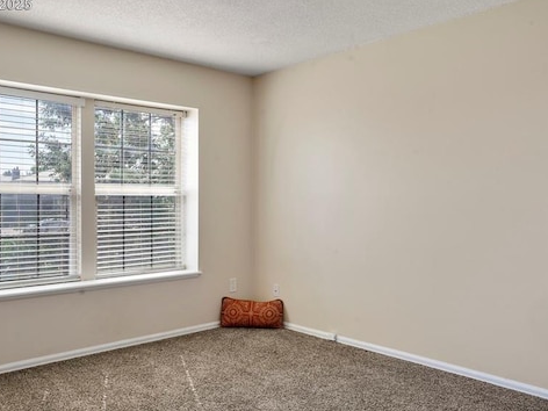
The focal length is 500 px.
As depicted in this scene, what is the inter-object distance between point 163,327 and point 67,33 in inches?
95.5

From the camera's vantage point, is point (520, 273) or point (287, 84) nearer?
point (520, 273)

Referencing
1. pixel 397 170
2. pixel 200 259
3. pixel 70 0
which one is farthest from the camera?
pixel 200 259

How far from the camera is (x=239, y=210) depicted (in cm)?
482

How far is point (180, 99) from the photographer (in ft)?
14.3

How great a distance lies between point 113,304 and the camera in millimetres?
3945

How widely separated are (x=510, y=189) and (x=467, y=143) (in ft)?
1.38

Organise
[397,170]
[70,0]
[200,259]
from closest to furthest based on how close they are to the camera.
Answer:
[70,0], [397,170], [200,259]

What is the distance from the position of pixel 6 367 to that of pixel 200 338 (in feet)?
4.84

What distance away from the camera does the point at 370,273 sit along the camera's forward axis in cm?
392

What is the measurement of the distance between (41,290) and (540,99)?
11.5ft

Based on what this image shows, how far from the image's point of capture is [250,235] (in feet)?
16.1

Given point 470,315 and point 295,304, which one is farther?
point 295,304

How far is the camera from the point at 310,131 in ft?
14.4

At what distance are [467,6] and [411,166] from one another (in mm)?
1088

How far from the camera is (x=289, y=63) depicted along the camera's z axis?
14.6 ft

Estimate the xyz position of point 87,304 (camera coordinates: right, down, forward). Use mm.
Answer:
(-1433, 763, 3805)

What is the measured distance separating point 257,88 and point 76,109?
5.75 feet

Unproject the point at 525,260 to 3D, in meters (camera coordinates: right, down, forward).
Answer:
(1.52, 0.34, 3.08)

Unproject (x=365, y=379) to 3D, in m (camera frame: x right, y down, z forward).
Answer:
(0.59, 1.13, 3.26)

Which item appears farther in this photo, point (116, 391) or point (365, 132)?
point (365, 132)

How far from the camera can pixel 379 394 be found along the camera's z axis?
3.01 meters

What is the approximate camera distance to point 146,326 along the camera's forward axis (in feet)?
13.6
